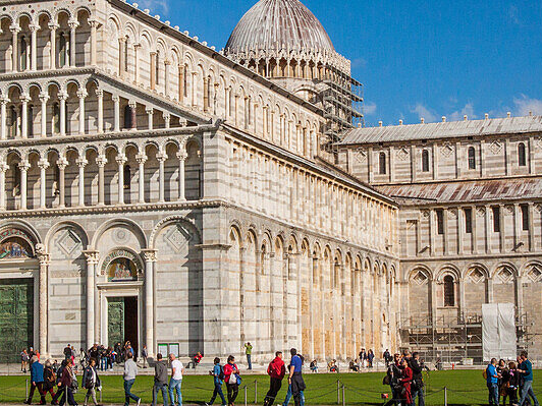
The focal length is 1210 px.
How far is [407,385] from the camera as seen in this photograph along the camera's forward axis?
3426 centimetres

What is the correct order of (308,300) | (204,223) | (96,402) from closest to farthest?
(96,402) → (204,223) → (308,300)

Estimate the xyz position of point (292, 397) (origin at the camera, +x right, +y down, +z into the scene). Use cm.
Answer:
(67, 592, 3712)

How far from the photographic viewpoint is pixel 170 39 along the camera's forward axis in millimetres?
71995

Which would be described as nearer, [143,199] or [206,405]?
[206,405]

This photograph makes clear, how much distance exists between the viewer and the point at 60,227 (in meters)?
64.0

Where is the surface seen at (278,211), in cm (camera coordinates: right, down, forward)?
(44, 46, 6951)

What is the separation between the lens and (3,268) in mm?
64758

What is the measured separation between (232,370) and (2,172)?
30.4m

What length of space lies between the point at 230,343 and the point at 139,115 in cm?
1286

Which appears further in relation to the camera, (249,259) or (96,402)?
(249,259)

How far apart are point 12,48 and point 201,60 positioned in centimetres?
1393

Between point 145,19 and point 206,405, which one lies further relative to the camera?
point 145,19

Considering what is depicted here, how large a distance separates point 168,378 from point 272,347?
27.4 metres

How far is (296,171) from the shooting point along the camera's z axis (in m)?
72.9

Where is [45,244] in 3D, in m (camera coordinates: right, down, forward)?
(-11.85, 2.19, 63.76)

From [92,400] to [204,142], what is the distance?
23.1 meters

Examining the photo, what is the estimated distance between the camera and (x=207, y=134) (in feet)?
201

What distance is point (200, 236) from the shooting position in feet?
200

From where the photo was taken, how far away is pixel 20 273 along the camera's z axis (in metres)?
64.4

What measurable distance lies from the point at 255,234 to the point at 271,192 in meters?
4.24

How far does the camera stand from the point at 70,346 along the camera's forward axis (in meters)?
61.6

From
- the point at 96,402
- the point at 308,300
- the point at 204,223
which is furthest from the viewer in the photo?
the point at 308,300
